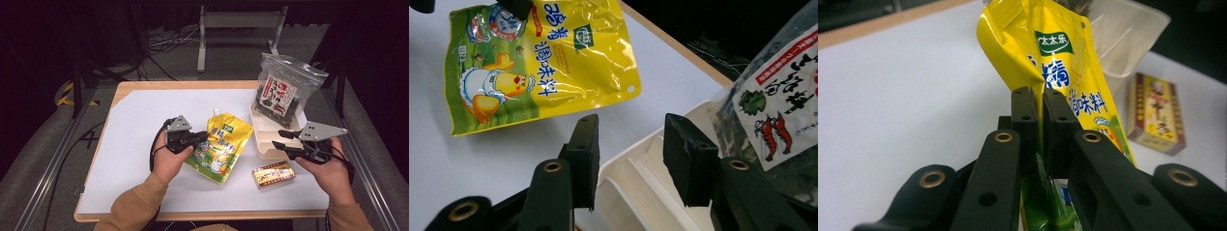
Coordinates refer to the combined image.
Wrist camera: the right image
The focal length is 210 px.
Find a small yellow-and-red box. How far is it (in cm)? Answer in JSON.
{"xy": [1157, 113], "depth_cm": 26.3}
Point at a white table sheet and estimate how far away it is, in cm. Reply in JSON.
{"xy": [906, 96], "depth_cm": 25.1}
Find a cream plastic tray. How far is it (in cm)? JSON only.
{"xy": [1128, 33], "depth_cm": 31.7}
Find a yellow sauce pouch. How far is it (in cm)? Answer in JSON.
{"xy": [1059, 72], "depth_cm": 13.4}
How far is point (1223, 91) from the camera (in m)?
0.367
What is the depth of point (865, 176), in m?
0.184
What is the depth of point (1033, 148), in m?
0.089
